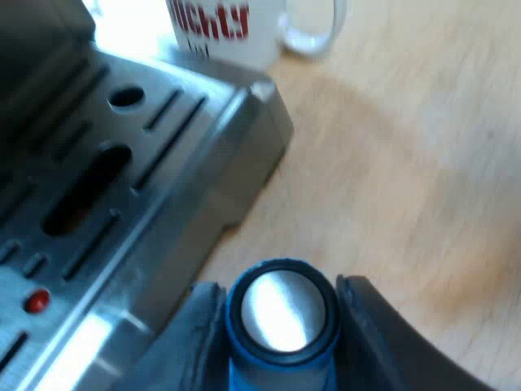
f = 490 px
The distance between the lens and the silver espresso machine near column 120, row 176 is 232 mm.
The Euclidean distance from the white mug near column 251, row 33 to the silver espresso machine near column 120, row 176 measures 142 mm.
